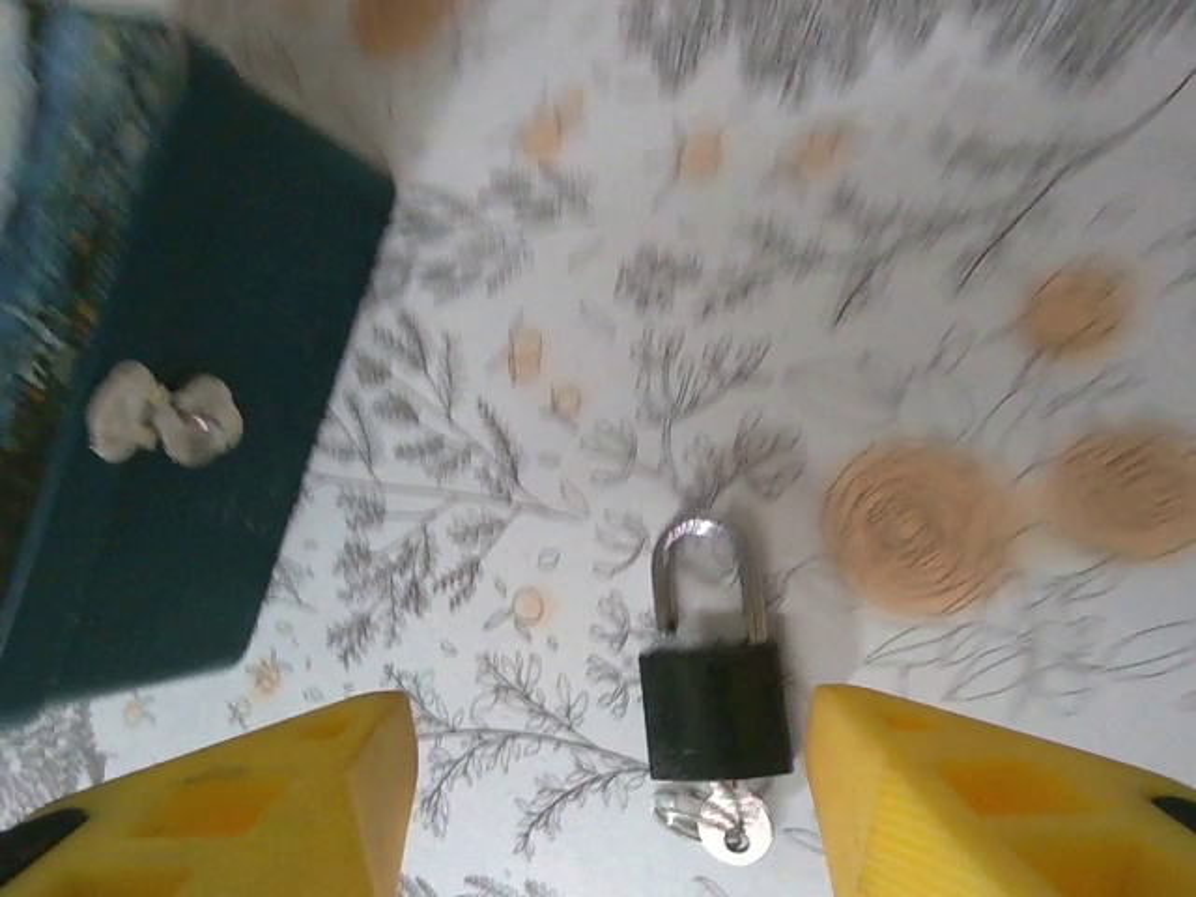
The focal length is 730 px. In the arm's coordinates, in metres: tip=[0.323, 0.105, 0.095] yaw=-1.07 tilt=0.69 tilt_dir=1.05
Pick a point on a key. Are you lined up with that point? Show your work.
Key: at (720, 826)
Where the gripper would land if lowered vertically: (744, 649)
Gap right in the picture ≈ -0.010 m
Gap up in the picture ≈ -0.043 m
Picture right, in the arm's axes = (cos(yaw), sin(yaw)) = (cos(-1.07), sin(-1.07)) = (0.480, -0.877)
Picture up, in the arm's axes = (-sin(yaw), cos(yaw)) = (0.877, 0.480)
Move = gap right × picture right + gap up × picture up = -0.010 × (0.480, -0.877) + (-0.043) × (0.877, 0.480) = (-0.043, -0.012) m
Goal = tip + move = (0.323, 0.105) + (-0.043, -0.012) = (0.280, 0.093) m
Length of the move = √((-0.043)² + (-0.012)²) = 0.045 m
Lined up (within 0.02 m)? 0.045 ≥ 0.02, so no
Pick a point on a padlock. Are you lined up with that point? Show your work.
Padlock: at (711, 683)
Where the gripper would land if lowered vertically: (744, 649)
Gap right in the picture ≈ -0.007 m
Gap up in the picture ≈ -0.007 m
Picture right, in the arm's axes = (cos(yaw), sin(yaw)) = (cos(-1.07), sin(-1.07)) = (0.480, -0.877)
Picture up, in the arm's axes = (-sin(yaw), cos(yaw)) = (0.877, 0.480)
Move = gap right × picture right + gap up × picture up = -0.007 × (0.480, -0.877) + (-0.007) × (0.877, 0.480) = (-0.009, 0.003) m
Goal = tip + move = (0.323, 0.105) + (-0.009, 0.003) = (0.314, 0.108) m
Length of the move = √((-0.009)² + 0.003²) = 0.009 m
Lined up (within 0.02 m)? 0.009 < 0.02, so yes
